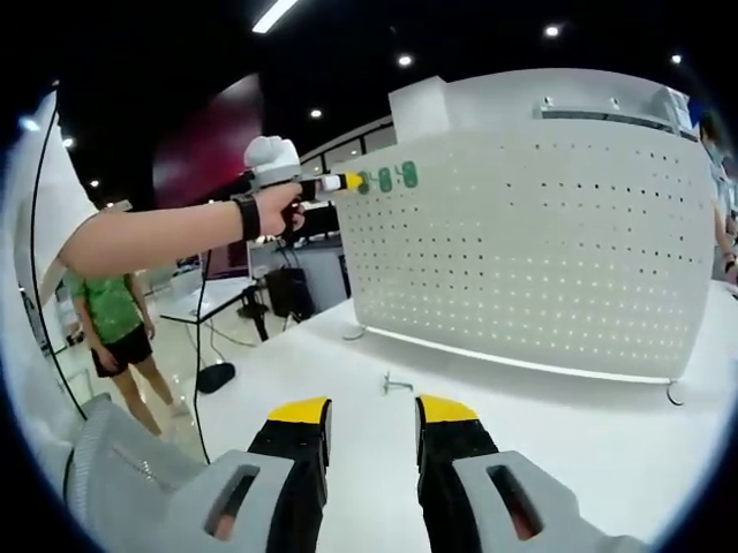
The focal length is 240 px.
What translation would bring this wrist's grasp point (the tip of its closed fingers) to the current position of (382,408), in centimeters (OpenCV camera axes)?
(0.2, 12.2, 19.1)

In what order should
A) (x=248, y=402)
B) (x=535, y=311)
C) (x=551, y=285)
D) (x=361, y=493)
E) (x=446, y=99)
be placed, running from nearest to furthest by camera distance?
(x=361, y=493) → (x=551, y=285) → (x=535, y=311) → (x=248, y=402) → (x=446, y=99)

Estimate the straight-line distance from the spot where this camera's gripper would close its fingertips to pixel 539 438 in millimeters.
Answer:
240

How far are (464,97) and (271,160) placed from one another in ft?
9.648

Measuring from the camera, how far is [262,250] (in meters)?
4.914

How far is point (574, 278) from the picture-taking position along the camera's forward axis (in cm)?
24.6

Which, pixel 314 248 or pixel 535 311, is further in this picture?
pixel 314 248

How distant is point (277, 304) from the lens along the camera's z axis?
275.9 cm

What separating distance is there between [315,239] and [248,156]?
2855mm

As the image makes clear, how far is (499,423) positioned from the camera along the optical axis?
24.4cm

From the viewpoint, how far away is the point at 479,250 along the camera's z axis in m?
0.334

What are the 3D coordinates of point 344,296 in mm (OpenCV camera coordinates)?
(-287, 116, 2425)

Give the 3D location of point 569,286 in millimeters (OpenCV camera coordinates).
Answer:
(269, 2, 255)

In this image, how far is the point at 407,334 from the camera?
1.588 feet

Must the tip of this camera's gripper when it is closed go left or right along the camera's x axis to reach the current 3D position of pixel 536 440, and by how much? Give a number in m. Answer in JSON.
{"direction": "right", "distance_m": 0.184}

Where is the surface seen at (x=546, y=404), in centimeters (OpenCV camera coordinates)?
(23.8, 16.5, 24.3)

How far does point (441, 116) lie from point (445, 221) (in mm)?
2532

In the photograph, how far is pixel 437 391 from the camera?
13.14 inches

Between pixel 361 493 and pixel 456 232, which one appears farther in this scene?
pixel 456 232

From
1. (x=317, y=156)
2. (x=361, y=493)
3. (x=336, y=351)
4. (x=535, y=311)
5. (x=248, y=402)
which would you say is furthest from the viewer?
(x=317, y=156)

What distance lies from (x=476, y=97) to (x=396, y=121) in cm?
103.6

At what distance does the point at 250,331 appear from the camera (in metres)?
2.484

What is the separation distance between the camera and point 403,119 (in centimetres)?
239.1

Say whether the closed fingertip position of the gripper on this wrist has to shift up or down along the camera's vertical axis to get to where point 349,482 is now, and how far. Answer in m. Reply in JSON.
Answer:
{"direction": "down", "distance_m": 0.164}

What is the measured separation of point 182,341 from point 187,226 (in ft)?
10.621

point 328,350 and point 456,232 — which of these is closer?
point 456,232

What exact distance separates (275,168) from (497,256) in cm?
33.5
